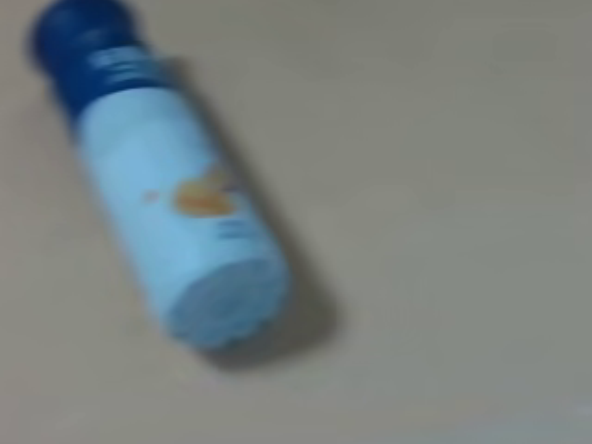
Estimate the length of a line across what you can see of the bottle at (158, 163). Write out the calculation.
Actual size ≈ 5.0 cm
Edge pixels: (98, 194), (212, 137)
Apparent size = √((212 - 98)² + (194 - 137)²) = 127 px
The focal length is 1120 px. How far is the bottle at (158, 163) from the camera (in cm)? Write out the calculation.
Depth = focal length · actual size / apparent size = 1120 · 5.0 / 127 = 44.1 cm
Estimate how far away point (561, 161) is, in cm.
50.7
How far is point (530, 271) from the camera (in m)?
0.47
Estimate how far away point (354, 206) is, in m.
0.49
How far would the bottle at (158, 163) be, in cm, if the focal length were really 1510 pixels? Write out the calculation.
Depth = focal length · actual size / apparent size = 1510 · 5.0 / 127 = 59.4 cm
